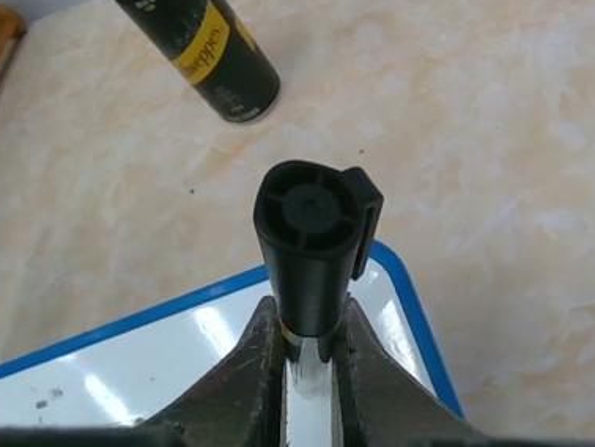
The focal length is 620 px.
Taking the black marker near (310,229) as the closer one, how much farther is the point at (331,99)?
A) 69.1 cm
B) 123.8 cm
C) 38.5 cm
D) 221.9 cm
C
Depth reading at the point at (439,224)?
A) 19.4 cm
B) 36.8 cm
B
What distance is the point at (43,22) from the camera at?
A) 34.2 cm
B) 71.9 cm
C) 151.3 cm
D) 318.4 cm
B
Quick check: how far is the point at (419,400) from the point at (454,310)?
A) 26.0 cm
B) 12.6 cm
A
How much distance lies between the black marker near (310,229) and the point at (136,30), point to point?
A) 137.8 cm
B) 60.5 cm
C) 91.3 cm
B
what's the gap in depth from the point at (419,400) to the point at (454,310)
A) 25.0 cm
B) 41.6 cm
C) 9.0 cm
D) 15.0 cm
A
How far is the point at (136,30) from where the picture was taken?
A) 132.2 cm
B) 281.1 cm
C) 29.2 cm
D) 62.2 cm
D
